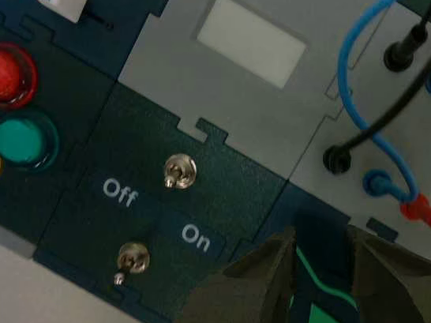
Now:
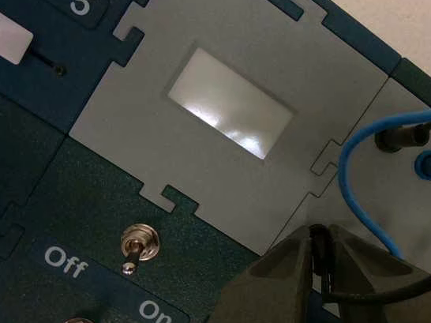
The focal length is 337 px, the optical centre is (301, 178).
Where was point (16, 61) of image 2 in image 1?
[75, 20]
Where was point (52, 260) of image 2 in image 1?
[109, 191]
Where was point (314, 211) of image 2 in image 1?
[331, 134]
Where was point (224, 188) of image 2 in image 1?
[249, 117]
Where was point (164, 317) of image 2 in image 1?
[204, 240]
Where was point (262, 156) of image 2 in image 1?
[281, 86]
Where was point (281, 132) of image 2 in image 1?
[296, 62]
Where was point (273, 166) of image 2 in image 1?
[291, 93]
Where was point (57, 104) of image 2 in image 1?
[107, 55]
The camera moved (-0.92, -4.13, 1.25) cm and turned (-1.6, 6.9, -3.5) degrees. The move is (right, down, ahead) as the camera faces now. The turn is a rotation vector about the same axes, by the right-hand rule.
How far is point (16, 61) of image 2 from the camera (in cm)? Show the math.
In image 1: (75, 20)
Lens distortion: small
Corrected for the turn = (75, 20) rotated by (1.6, -6.9, 3.5) degrees = (19, -24)
Disparity in y = -24 - 61 = -85 px
Pixels from centre = -24 - 178 = -202 px
Depth = (focal length * move down - pixels from centre * move ahead) / disparity = (337 * (-4.13) - (-202) * 1.25) / (-85) = (-1391.81 - (-252.5)) / (-85) = -1139.31 / (-85) = 13.4 cm
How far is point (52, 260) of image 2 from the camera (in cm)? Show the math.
In image 1: (109, 191)
Lens distortion: small
Corrected for the turn = (109, 191) rotated by (1.6, -6.9, 3.5) degrees = (51, 168)
Disparity in y = 168 - 260 = -92 px
Pixels from centre = 168 - 178 = -10 px
Depth = (focal length * move down - pixels from centre * move ahead) / disparity = (337 * (-4.13) - (-10) * 1.25) / (-92) = (-1391.81 - (-12.5)) / (-92) = -1379.31 / (-92) = 15.0 cm
